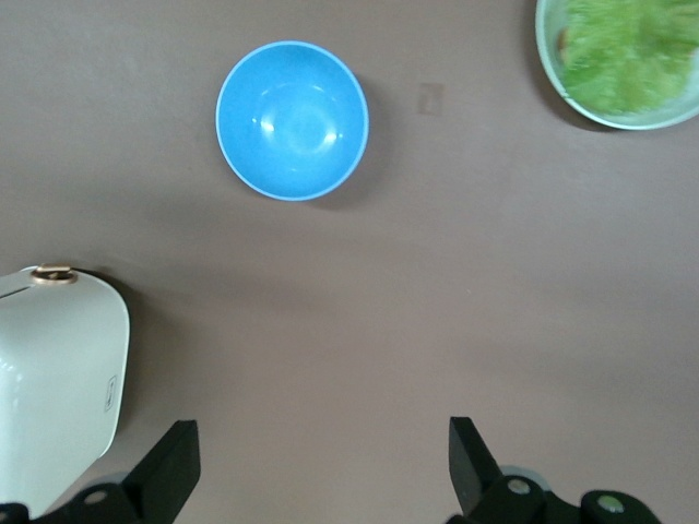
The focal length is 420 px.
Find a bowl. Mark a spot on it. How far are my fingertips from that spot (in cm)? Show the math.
Where the fingertips would meet: pixel (326, 426), depth ≈ 16.4 cm
Bowl: pixel (292, 114), depth ≈ 41.1 cm
Forward = object depth - fingertip depth = 41.1 - 16.4 = 24.7 cm
Right of the fingertips ≈ -4.9 cm
Down from the fingertips ≈ -21.1 cm
Total distance = sqrt(forward^2 + right^2 + down^2) = sqrt(24.7^2 + (-4.9)^2 + (-21.1)^2) = 32.9 cm
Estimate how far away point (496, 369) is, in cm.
47.3
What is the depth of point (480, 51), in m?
0.402
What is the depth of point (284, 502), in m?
0.524
